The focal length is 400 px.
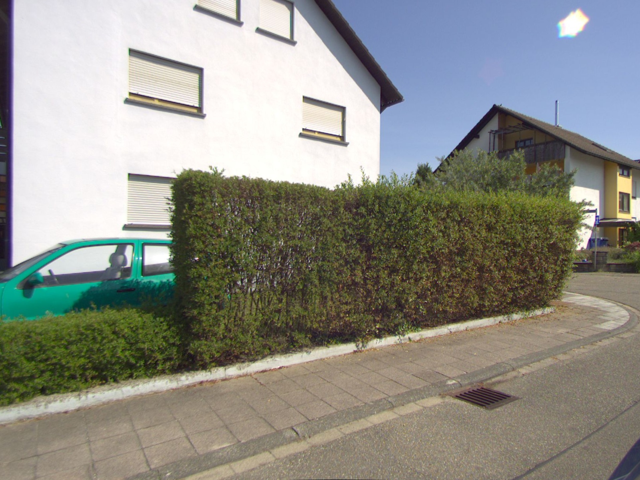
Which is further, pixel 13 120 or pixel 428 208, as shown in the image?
pixel 13 120

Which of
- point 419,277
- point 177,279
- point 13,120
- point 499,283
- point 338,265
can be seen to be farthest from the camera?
point 13,120

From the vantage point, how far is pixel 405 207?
5334mm

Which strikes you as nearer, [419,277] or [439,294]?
[419,277]

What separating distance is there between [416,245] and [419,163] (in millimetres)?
8275

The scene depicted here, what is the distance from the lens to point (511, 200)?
22.4ft

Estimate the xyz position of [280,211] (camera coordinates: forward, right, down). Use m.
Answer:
(4.44, -0.44, -0.31)

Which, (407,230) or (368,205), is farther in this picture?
(407,230)

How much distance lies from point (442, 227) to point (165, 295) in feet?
12.7

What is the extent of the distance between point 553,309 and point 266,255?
6.42 m

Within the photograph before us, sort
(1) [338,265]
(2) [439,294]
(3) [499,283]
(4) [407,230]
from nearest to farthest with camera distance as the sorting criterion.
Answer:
(1) [338,265]
(4) [407,230]
(2) [439,294]
(3) [499,283]

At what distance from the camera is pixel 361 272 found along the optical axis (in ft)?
16.8

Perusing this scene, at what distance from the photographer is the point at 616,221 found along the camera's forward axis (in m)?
25.1

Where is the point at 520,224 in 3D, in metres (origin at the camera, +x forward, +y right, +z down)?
(6.85, 3.55, -0.27)

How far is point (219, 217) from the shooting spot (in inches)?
161

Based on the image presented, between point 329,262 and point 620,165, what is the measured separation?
30053mm

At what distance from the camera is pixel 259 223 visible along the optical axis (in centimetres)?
428

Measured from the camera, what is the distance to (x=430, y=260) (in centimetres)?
588

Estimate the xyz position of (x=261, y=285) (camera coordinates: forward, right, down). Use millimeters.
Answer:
(5030, -726, 544)

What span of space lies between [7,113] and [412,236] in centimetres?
863

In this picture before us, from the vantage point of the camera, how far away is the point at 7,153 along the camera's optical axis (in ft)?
27.7

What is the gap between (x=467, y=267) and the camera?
637 cm

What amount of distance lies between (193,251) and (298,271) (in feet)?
4.14
